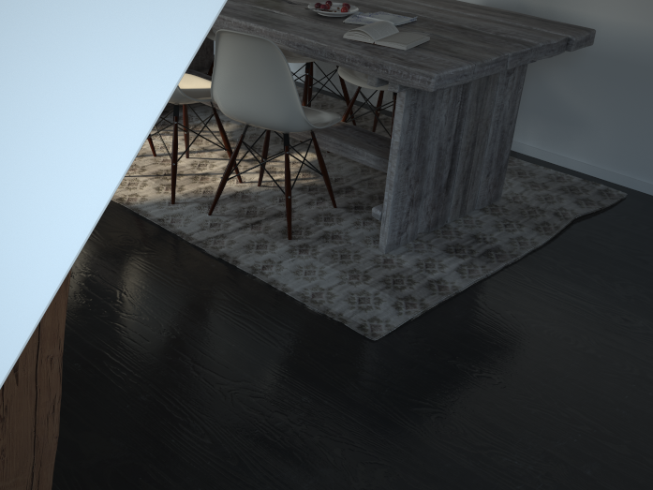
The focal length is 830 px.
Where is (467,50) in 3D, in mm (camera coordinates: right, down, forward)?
(495, -684, 3005)

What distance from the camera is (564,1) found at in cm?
407

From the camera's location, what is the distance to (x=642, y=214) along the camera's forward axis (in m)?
3.82

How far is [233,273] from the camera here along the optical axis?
304cm

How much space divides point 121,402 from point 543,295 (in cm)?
159

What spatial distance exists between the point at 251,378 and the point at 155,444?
404 millimetres

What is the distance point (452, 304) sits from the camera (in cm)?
296

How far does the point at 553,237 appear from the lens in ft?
11.5

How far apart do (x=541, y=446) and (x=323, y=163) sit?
161cm

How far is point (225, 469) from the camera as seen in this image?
210 centimetres

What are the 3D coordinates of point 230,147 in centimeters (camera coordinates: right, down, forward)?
(-43, -43, 370)

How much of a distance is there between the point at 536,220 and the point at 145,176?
1741 millimetres

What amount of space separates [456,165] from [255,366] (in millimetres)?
1358

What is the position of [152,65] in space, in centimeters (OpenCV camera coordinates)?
(-6, -6, 29)

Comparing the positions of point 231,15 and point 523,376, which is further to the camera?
point 231,15

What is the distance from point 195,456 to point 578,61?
9.43 ft

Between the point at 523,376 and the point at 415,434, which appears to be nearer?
the point at 415,434

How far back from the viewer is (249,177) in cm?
385

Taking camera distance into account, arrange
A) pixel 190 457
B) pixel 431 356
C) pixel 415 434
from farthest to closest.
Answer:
pixel 431 356
pixel 415 434
pixel 190 457

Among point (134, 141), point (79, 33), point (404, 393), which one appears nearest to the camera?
point (79, 33)

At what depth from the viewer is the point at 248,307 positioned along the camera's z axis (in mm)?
2827

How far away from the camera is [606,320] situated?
295 cm

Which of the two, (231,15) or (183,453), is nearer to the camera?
(183,453)
